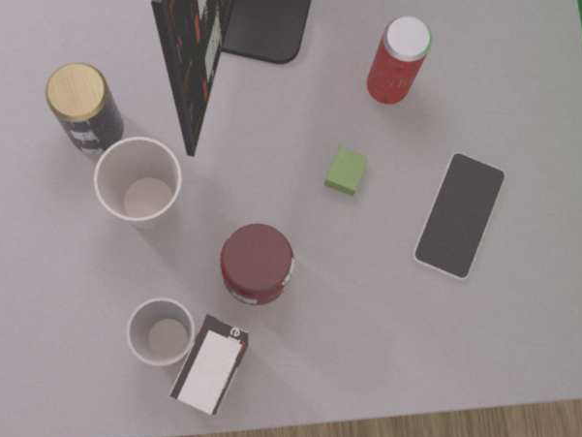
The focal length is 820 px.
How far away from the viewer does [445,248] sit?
96.0 cm

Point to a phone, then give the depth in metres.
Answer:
[459,216], 0.970 metres

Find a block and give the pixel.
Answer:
[346, 171]

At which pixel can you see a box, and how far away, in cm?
[210, 365], 76.1 cm

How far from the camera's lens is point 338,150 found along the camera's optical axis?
0.962m

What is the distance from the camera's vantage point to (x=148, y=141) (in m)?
0.876

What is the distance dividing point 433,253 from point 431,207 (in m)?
0.055

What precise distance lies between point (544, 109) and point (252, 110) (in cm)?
35.8

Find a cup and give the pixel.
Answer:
(138, 181)

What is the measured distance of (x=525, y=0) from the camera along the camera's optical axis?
41.26 inches

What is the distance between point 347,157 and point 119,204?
269 mm

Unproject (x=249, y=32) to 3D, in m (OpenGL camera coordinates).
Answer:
(-0.051, 0.227, -1.008)

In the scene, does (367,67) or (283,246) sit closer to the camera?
(283,246)

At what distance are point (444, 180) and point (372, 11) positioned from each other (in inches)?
9.26

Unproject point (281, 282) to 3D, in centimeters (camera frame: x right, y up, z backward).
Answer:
(-1.0, -6.7, -85.6)

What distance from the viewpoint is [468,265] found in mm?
957

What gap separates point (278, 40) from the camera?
3.305 ft

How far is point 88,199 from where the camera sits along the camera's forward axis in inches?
37.78

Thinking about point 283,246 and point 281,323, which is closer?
point 283,246

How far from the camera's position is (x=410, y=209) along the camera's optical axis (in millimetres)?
977
